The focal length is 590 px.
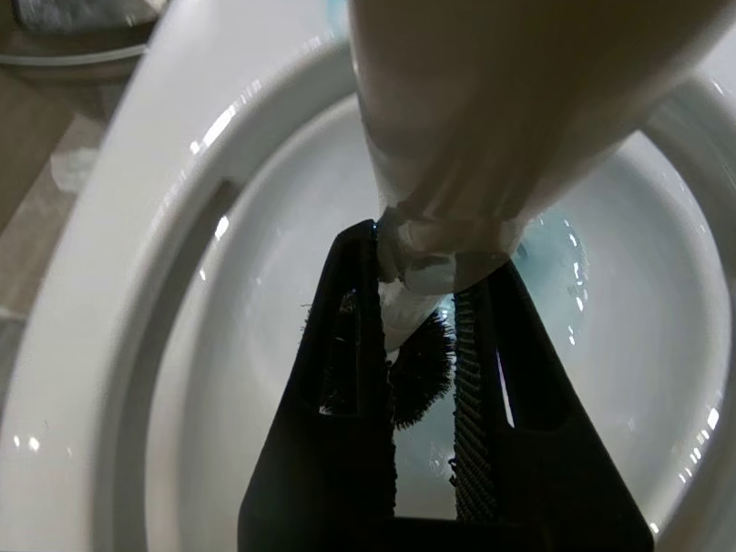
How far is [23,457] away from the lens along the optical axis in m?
0.251

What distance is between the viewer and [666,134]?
0.984 ft

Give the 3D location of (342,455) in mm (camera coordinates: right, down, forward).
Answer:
(-3, 24, 79)

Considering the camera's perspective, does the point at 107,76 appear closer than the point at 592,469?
No

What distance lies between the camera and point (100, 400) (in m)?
0.254

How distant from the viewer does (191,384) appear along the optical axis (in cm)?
32.1

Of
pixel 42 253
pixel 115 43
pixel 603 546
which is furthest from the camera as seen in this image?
pixel 42 253

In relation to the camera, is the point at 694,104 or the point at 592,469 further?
the point at 694,104

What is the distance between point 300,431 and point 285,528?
0.015 metres

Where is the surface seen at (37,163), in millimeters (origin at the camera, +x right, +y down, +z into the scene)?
(-394, -134, 688)

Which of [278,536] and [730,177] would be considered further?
[730,177]

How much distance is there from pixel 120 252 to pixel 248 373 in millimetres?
132

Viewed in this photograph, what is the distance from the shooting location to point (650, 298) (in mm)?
341

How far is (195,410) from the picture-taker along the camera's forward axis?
326 millimetres

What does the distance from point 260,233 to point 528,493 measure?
0.282 metres

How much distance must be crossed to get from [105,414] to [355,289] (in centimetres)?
19.6

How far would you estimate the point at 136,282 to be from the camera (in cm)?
25.6

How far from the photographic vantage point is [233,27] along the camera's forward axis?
0.260 meters

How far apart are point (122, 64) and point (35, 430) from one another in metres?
0.267

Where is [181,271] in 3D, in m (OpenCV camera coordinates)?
(-0.091, -0.002, 0.285)

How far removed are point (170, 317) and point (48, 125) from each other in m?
0.501

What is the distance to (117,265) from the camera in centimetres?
25.6

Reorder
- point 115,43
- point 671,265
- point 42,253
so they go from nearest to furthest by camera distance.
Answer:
point 671,265, point 115,43, point 42,253
